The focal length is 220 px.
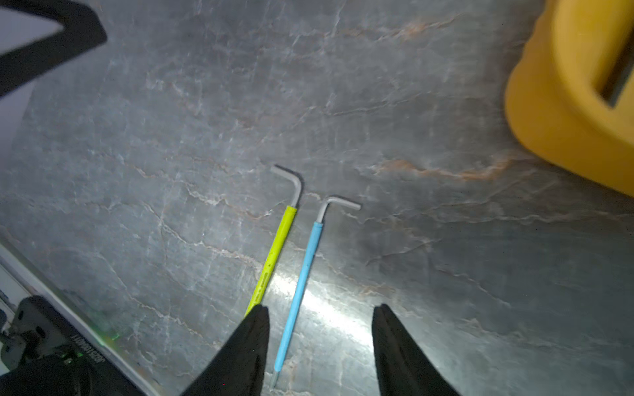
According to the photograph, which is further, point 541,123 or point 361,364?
point 361,364

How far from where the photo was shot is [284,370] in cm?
17.1

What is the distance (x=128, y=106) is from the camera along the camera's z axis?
233 millimetres

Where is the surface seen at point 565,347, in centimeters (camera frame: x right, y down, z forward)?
(14.8, 8.6, 13.2)

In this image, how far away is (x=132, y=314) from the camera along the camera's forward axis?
21.1 centimetres

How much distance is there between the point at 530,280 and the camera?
0.455 ft

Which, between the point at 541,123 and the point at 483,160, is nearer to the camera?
the point at 541,123

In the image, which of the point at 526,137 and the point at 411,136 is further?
the point at 411,136

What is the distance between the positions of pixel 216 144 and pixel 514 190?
0.231 meters

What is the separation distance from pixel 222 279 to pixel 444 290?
0.564ft

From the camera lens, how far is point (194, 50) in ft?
0.715

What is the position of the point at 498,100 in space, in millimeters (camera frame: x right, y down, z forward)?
(124, -59, 152)

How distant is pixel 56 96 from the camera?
0.865 ft

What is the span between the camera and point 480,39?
157mm

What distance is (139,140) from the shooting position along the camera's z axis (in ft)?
0.742

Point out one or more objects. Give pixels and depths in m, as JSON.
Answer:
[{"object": "yellow storage box", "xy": [548, 112], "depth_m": 0.100}, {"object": "sky-blue hex key", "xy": [302, 274], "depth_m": 0.169}, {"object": "lime hex key", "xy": [274, 260], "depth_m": 0.176}]

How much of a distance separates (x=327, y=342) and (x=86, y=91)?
352 mm

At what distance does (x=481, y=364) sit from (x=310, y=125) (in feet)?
0.634
